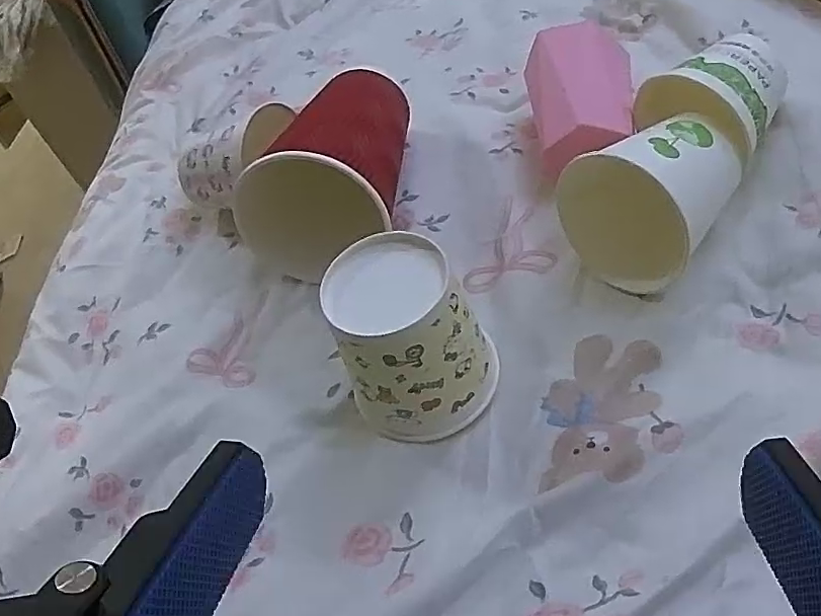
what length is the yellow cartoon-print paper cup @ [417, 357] The span of the yellow cartoon-print paper cup @ [417, 357] along its longest direction is 9.2 cm.
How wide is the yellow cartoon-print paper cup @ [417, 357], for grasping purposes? To grasp the yellow cartoon-print paper cup @ [417, 357], the gripper must open about 5.5 cm.
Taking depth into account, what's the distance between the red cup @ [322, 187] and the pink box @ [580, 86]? The pink box @ [580, 86] lies at a distance from the red cup @ [322, 187] of about 14.7 cm.
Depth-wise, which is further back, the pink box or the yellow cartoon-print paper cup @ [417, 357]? Of the pair the pink box and the yellow cartoon-print paper cup @ [417, 357], the one farther out is the pink box.
